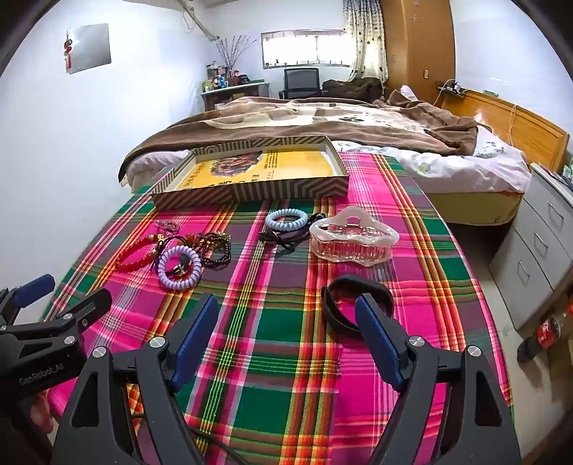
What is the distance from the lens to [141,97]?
124.1 cm

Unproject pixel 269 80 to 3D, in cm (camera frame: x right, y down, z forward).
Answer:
(-19.5, -203.4, 226.2)

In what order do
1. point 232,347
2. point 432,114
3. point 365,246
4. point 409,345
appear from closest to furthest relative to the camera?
point 409,345 < point 232,347 < point 365,246 < point 432,114

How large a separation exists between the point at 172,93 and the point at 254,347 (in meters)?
2.353

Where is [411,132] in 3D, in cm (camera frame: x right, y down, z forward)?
(62.5, -53.4, 86.3)

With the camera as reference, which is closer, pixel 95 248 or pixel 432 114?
pixel 95 248

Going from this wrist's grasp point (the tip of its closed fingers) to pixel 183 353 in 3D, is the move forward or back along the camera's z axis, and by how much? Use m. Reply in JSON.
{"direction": "back", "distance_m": 0.061}

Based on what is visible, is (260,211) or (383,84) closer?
(260,211)

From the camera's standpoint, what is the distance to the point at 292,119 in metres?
0.993

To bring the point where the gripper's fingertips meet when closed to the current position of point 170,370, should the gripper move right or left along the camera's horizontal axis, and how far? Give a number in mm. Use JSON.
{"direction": "left", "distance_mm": 42}

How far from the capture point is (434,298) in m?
0.178

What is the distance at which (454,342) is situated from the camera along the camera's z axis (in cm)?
13.8

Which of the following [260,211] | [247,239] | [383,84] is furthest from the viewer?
[383,84]

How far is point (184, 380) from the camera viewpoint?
0.064 m

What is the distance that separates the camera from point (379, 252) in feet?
0.679

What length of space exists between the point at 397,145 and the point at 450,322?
74.7 centimetres

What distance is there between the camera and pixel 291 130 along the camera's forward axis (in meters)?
0.814

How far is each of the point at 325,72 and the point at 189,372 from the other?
9.820 feet

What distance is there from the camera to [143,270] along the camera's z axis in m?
0.236

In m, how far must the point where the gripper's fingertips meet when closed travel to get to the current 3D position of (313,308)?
0.068

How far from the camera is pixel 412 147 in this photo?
0.685 m

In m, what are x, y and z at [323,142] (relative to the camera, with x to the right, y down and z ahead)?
(0.090, -0.229, 0.476)

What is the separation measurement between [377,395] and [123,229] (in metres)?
0.421

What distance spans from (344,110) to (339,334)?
1.459 m

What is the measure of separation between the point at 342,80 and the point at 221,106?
4.957 feet

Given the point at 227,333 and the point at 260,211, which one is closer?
the point at 227,333

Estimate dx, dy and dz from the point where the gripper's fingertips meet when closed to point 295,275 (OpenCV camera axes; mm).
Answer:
(9, -1, 90)
